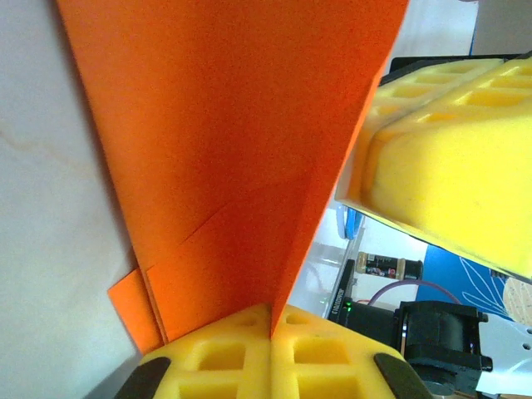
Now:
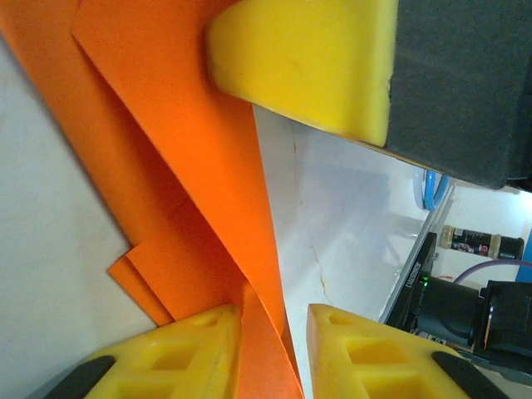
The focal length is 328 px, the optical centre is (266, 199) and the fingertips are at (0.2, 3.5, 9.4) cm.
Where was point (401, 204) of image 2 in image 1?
[324, 233]
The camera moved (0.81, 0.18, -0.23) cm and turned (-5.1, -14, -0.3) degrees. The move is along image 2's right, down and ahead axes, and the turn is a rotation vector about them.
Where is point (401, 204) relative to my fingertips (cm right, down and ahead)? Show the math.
Match in image 1: (324, 233)
Lens distortion: small
Without the rotation = (324, 233) rotated by (5.1, 14, 0.3) degrees = (412, 206)
Shift in x = 412 − 401 = 11 px
Pixels from centre = 412 − 266 = 146 px
Depth = (focal length × move right − pixels from centre × move ahead) ÷ shift = (328 × 0.81 − 146 × (-0.23)) ÷ 11 = (265.68 − (-33.58)) ÷ 11 = 299.26 ÷ 11 = 27.2 cm
Right of the camera = (x − centre x) × depth ÷ focal length = (401 − 266) × 27.2 ÷ 328 = 11.2 cm
Down from the camera = (y − centre y) × depth ÷ focal length = (204 − 199) × 27.2 ÷ 328 = 0.4 cm
From the fingertips = (right, down, depth) − fingertips = (11.2, 0.4, 27.2) − (0.2, 3.5, 9.4) = (11.0, -3.1, 17.8) cm
If I closed now, would that point be between the fingertips? no
